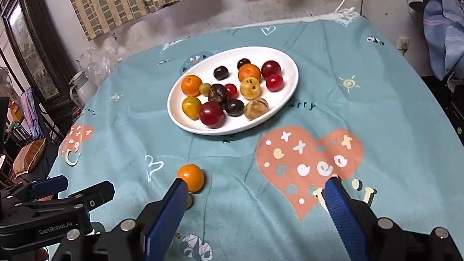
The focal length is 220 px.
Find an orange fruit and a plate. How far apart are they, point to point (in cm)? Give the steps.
Orange fruit: at (193, 176), depth ≈ 27.6 cm
Plate: at (228, 59), depth ≈ 48.1 cm
Difference in the image plane ≈ 22.1 cm
Depth difference = 48.1 − 27.6 = 20.5 cm
Straight-line distance = √(difference in the image plane² + depth difference²) = √(22.1² + 20.5²) = 30.1 cm
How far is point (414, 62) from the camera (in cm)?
113.1
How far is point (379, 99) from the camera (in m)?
0.315
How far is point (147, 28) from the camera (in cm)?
107.0
